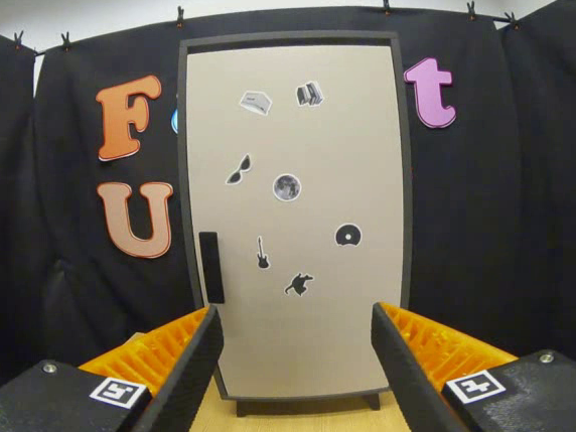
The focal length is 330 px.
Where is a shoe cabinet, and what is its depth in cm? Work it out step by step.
Position in the image: (297, 221)
Endpoints: (192, 220), (409, 213)
Span in the image = sqrt((409 - 192)^2 + (220 - 213)^2) = 217 px
Physical span ≈ 36.0 cm
Depth = focal length * physical span / span in the image = 330 * 36.0 / 217 = 54.7 cm
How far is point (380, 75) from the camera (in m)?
0.53
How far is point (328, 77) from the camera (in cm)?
52.4
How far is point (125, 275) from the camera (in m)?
1.01
